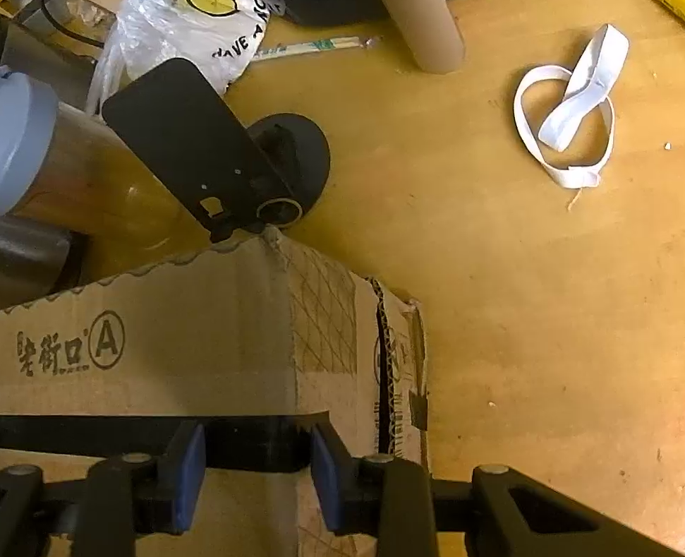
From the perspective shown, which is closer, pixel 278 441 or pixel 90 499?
pixel 90 499

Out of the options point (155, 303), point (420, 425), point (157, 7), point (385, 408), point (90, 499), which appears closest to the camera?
point (90, 499)

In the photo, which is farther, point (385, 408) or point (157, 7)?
point (157, 7)

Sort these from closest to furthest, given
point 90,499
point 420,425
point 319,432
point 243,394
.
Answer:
point 90,499 < point 319,432 < point 243,394 < point 420,425

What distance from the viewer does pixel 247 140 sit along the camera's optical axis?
0.280m

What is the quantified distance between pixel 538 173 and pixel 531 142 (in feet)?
0.061

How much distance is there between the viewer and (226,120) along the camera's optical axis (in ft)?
0.883

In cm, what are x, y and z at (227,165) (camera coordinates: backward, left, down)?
(-29.3, 6.5, -6.6)

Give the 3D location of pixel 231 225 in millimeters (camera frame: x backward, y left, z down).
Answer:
(-328, 71, -34)

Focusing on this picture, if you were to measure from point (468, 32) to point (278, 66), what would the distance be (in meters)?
0.151

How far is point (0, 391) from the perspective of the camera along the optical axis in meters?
0.214

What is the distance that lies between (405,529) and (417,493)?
0.012 meters

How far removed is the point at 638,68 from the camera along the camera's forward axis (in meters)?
0.277

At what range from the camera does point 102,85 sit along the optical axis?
372mm

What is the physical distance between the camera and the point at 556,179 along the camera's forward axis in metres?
0.285

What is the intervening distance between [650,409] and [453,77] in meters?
0.236

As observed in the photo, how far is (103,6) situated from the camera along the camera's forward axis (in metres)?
0.420

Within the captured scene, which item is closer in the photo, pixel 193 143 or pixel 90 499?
pixel 90 499

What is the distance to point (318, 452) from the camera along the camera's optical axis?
113mm

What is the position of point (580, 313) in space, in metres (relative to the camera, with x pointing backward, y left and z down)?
(-0.270, -0.133, 0.017)

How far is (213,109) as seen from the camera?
10.37 inches

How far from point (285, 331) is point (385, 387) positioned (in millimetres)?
94

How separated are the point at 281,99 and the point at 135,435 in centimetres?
29.5
